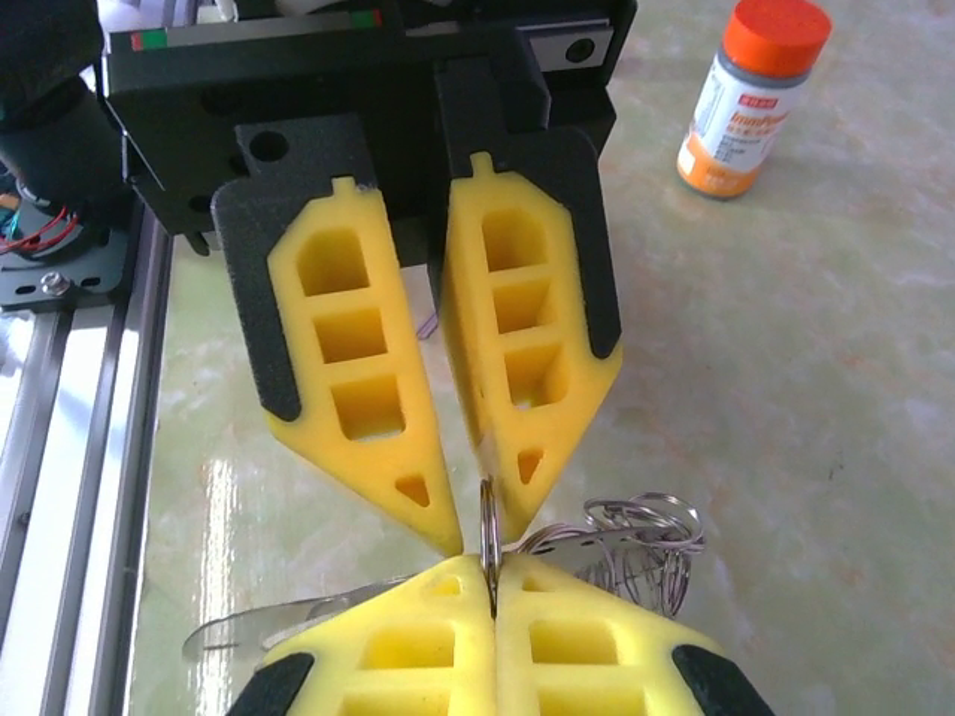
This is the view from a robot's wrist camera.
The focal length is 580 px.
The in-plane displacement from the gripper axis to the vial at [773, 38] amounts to 149 mm to the right and 98 mm up.
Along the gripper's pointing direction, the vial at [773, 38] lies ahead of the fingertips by 271 mm.
